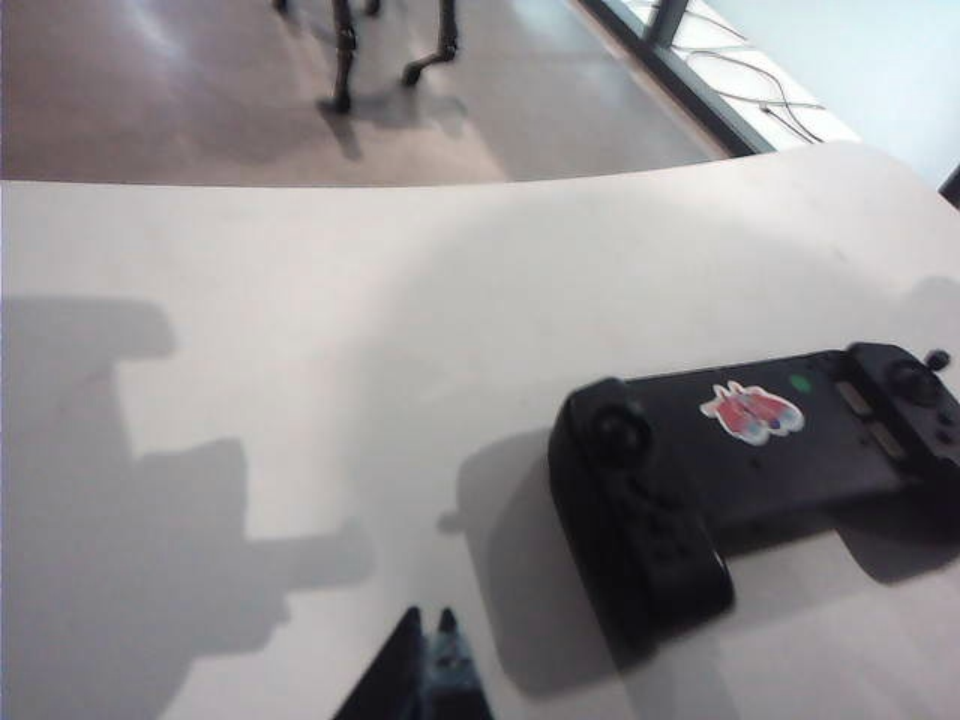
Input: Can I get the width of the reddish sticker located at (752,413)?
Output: 0.037 m
